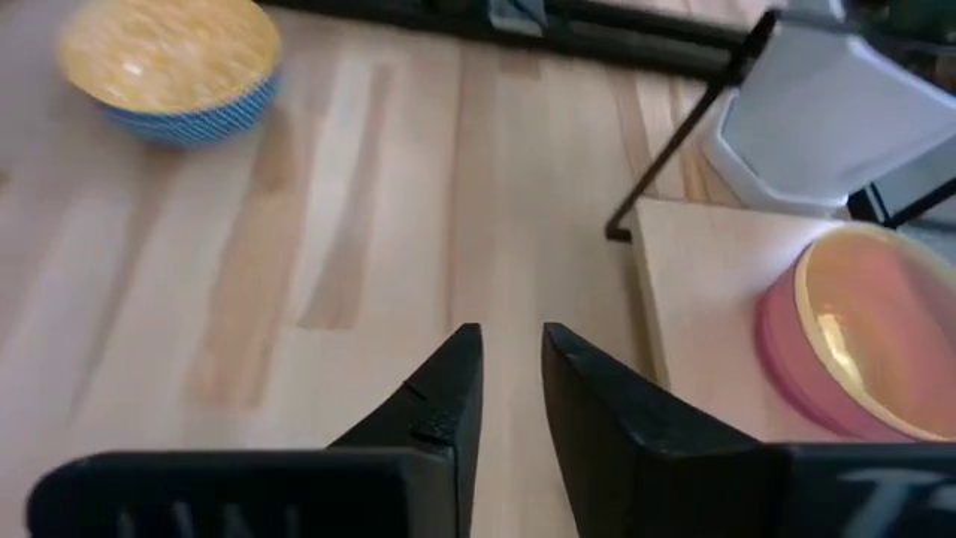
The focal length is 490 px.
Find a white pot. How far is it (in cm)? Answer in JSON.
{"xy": [831, 118], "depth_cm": 32.7}
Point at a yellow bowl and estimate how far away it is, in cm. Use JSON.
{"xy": [165, 57], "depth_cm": 33.2}
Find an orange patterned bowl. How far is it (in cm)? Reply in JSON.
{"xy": [858, 307], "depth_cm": 30.2}
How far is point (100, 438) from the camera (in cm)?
23.6
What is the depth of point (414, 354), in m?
0.29
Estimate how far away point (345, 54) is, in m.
0.39
